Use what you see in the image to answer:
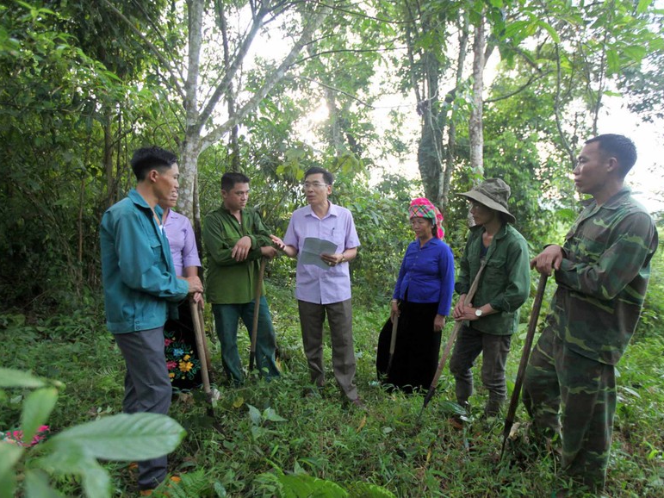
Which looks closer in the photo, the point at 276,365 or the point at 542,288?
the point at 542,288

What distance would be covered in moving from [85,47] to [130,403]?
3880 millimetres

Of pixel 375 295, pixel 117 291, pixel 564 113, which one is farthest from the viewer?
pixel 564 113

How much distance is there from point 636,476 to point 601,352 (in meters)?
1.11

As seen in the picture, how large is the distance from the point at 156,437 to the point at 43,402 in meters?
0.12

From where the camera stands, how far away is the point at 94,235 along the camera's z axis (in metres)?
5.28

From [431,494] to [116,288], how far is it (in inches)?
82.4

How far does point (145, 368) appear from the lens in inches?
92.7

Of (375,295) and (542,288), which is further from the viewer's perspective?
(375,295)

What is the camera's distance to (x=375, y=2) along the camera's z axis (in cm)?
566

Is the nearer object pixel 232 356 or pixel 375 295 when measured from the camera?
pixel 232 356

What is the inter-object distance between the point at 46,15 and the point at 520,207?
28.7ft

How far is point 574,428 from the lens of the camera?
2.33 metres

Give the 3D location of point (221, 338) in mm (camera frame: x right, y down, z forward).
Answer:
(-942, 762, 3710)

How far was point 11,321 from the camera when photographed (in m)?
4.84

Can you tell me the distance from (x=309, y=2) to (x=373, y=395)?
411 cm

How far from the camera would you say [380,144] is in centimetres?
1255

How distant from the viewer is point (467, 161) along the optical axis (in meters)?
10.4

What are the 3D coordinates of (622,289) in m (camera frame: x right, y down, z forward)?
(1.48, 0.21, 2.17)

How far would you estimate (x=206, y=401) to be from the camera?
306 cm

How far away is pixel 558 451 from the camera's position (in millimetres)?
2689

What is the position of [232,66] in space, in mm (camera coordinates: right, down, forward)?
(-962, -1773, 4216)

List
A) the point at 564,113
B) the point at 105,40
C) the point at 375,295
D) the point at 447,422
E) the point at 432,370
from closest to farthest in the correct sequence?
the point at 447,422, the point at 432,370, the point at 105,40, the point at 375,295, the point at 564,113
